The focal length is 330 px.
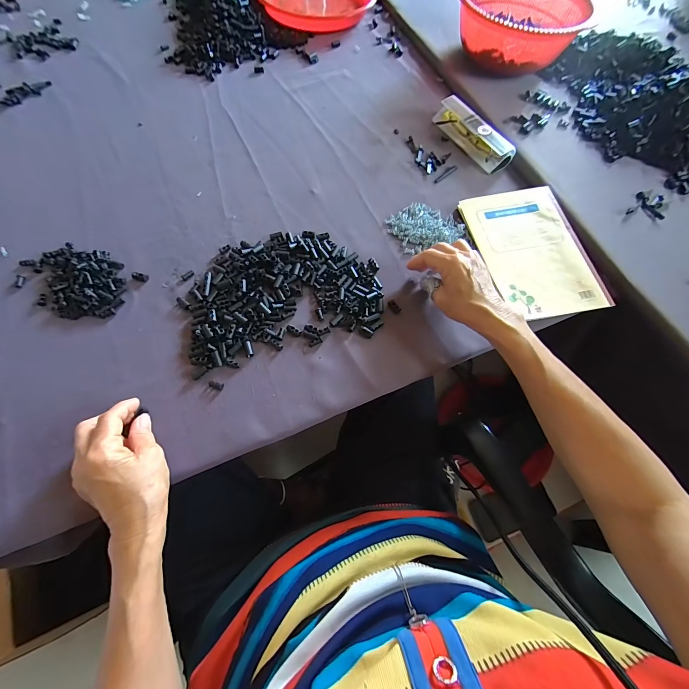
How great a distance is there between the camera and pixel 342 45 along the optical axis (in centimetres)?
68.2

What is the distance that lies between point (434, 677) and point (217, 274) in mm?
437

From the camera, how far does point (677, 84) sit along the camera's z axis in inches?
21.35

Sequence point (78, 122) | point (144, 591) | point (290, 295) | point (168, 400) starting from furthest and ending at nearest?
point (78, 122) > point (290, 295) > point (168, 400) > point (144, 591)

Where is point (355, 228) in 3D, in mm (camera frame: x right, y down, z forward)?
(16, -170, 478)

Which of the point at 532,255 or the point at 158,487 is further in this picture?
the point at 532,255

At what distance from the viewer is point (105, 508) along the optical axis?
280 millimetres

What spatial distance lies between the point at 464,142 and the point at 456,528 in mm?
591

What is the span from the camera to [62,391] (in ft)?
1.191

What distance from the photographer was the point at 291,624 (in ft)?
0.885

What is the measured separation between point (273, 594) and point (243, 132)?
0.657 m

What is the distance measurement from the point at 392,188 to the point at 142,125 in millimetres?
441

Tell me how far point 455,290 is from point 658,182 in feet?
1.503

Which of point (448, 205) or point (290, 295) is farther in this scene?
point (448, 205)

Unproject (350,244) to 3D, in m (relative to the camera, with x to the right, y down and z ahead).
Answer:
(0.009, -0.143, 0.464)

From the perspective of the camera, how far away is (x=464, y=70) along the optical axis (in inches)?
24.20

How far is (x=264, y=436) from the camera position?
1.163 feet

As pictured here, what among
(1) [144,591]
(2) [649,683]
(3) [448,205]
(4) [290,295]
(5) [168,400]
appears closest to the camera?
(2) [649,683]

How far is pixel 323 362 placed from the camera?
1.277 feet

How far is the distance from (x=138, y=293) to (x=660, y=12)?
53.05 inches

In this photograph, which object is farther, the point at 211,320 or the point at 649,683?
the point at 211,320

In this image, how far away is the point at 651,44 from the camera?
637 millimetres

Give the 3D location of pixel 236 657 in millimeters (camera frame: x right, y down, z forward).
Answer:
(-95, 276, 287)
